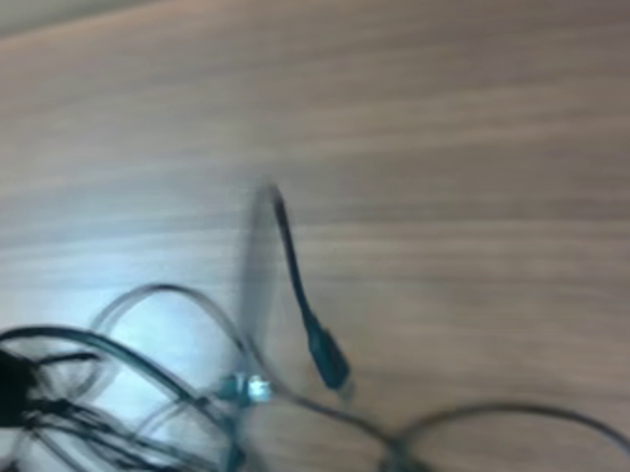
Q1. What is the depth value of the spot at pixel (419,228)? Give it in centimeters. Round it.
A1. about 39cm

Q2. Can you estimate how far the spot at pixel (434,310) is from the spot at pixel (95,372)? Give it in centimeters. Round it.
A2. about 24cm

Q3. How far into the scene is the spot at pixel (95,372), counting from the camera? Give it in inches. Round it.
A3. about 16in

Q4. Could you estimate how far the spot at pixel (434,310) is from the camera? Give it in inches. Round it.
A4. about 15in

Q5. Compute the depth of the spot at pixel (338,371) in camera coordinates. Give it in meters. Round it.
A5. about 0.37m

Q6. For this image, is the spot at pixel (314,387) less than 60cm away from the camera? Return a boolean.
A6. true

